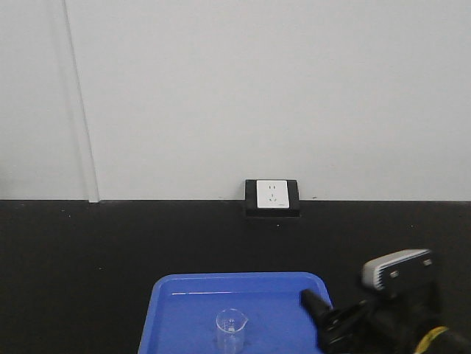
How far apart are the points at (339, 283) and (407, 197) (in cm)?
72.8
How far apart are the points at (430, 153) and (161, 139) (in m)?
0.740
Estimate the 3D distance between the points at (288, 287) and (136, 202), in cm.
53.0
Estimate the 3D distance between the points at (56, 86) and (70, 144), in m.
0.159
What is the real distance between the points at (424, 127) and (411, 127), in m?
0.032
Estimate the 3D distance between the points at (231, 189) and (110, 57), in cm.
46.9
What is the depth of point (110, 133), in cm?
97.9
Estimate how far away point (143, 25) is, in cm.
86.7
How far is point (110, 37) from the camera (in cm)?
87.7
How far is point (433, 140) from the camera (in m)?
0.988
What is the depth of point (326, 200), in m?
1.053
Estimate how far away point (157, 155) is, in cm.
100.0
